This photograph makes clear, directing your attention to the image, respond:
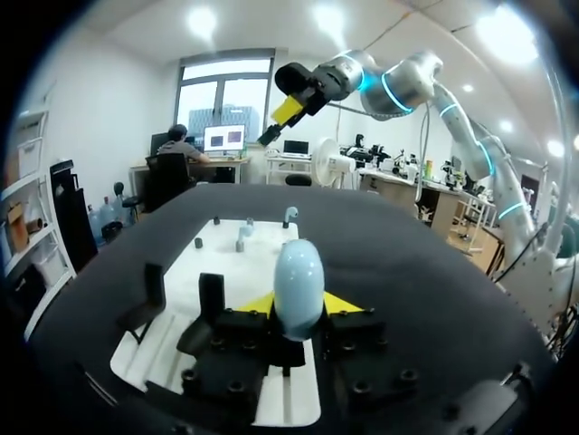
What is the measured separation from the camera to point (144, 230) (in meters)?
0.265

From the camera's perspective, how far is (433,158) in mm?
2659

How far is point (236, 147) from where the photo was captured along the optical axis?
218.5 cm

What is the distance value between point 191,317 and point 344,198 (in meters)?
0.521

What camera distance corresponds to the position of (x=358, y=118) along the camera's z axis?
244.3cm

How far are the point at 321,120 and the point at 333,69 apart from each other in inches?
98.28

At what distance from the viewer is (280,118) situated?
23.0 cm

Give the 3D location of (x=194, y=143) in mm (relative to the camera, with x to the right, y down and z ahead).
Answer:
(-1647, -1244, 2546)

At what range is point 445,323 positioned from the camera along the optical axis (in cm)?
13.0

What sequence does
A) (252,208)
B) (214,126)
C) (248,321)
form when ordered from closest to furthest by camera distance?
(248,321) → (252,208) → (214,126)

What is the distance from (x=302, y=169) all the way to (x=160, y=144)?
2.082 meters

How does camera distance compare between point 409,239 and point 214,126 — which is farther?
point 214,126

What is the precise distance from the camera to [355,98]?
92.95 inches

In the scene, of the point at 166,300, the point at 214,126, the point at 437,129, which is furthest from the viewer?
the point at 437,129

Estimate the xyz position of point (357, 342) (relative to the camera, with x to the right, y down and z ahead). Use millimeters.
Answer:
(26, 52, 68)

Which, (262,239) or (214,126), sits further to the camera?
(214,126)

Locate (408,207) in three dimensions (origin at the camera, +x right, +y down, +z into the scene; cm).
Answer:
(92.8, -11.3, 140.5)

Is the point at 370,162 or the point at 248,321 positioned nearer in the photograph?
the point at 248,321

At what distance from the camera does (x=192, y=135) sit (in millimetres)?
2529

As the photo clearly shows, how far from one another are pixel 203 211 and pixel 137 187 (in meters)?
2.381

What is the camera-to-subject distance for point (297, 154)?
228.9 centimetres

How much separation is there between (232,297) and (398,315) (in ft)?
0.527

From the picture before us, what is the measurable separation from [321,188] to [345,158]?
561 millimetres
